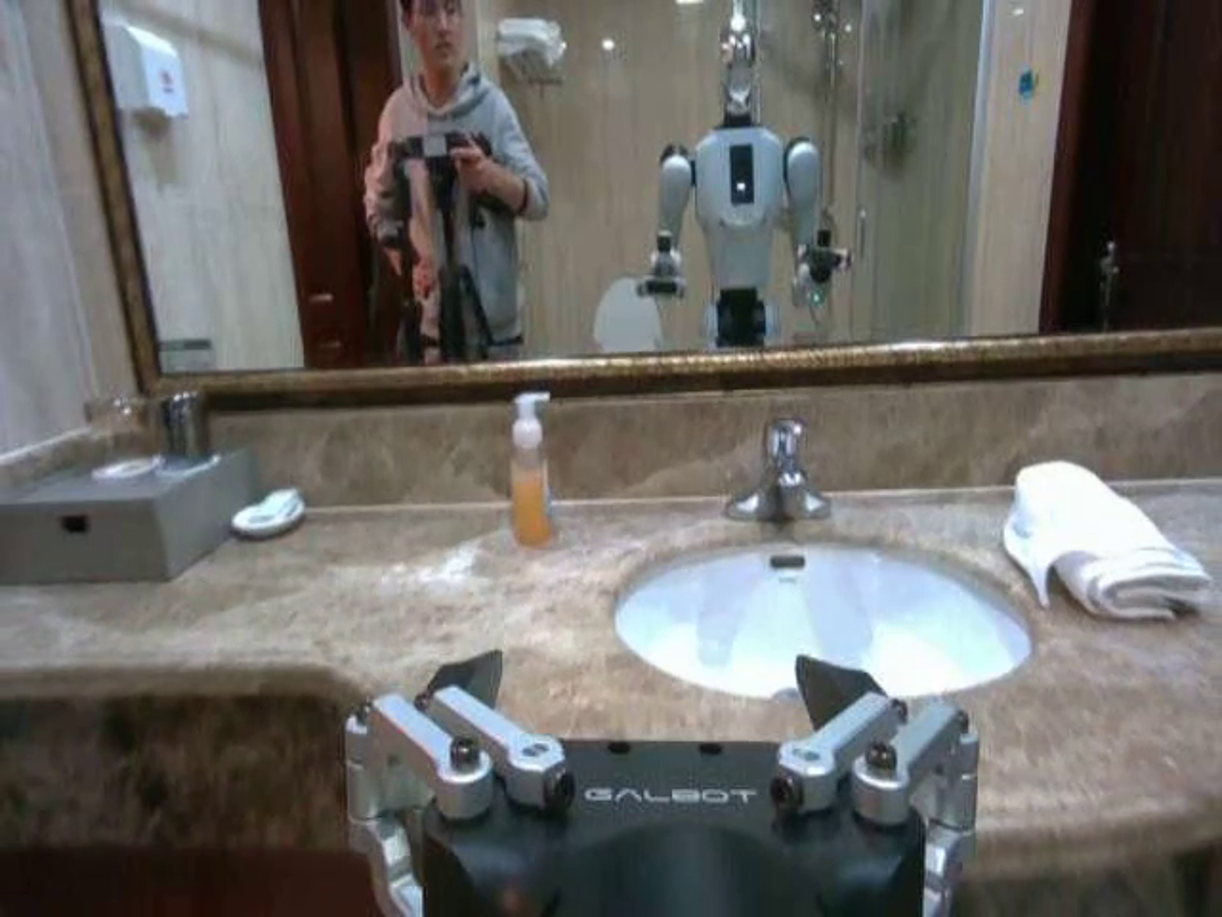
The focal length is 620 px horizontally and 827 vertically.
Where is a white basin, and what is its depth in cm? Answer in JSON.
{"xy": [821, 623], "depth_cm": 70.3}
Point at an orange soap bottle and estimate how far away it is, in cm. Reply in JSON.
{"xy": [529, 476], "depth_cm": 75.3}
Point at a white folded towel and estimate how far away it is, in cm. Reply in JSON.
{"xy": [1098, 545], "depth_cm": 56.1}
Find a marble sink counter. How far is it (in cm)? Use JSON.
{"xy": [287, 610], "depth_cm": 65.3}
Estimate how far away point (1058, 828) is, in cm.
37.9
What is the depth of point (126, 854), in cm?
68.6
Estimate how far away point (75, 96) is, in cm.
81.6
